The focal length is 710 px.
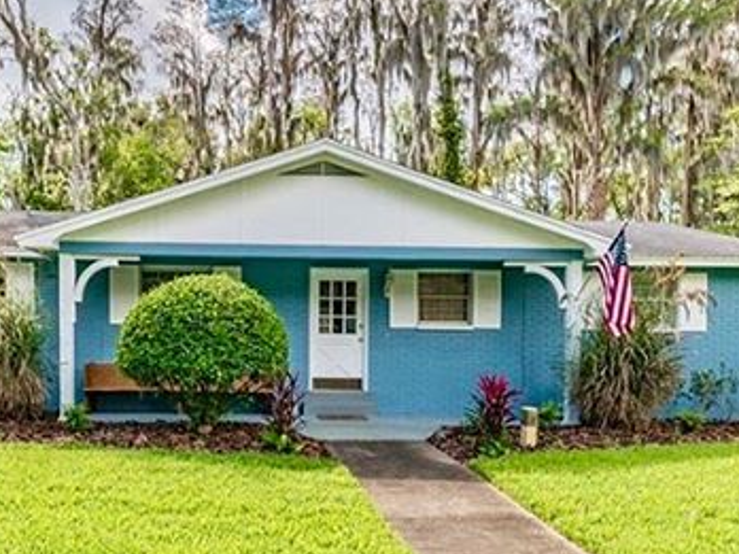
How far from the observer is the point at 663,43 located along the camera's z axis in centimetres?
1970

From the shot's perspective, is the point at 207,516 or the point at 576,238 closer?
the point at 207,516

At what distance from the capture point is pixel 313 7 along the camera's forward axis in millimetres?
22660

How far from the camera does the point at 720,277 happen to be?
12.2 metres

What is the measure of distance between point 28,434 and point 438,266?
6.49 m

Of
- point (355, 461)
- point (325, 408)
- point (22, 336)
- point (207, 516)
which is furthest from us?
point (325, 408)

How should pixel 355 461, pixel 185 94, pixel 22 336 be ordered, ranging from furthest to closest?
1. pixel 185 94
2. pixel 22 336
3. pixel 355 461

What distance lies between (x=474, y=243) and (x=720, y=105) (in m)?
15.8

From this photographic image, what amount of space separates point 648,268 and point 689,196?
42.3 ft

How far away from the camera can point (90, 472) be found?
686 centimetres

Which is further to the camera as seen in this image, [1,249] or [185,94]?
[185,94]

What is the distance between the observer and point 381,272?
11659 millimetres

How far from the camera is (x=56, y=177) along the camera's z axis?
23.3 m

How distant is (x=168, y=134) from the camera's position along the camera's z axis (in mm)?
23936

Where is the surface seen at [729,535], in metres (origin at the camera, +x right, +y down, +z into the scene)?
(2.65, 1.93, 5.44)

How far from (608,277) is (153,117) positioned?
1843 centimetres

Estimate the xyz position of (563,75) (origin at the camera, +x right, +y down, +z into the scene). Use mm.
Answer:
(5319, -5579, 20402)

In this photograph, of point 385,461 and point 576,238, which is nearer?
point 385,461

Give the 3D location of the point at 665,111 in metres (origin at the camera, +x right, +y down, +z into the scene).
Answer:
(9.23, -5.18, 23.36)

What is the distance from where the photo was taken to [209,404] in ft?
29.4

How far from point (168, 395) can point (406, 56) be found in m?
15.5

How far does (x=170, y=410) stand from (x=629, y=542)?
761cm

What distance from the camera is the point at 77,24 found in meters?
21.2
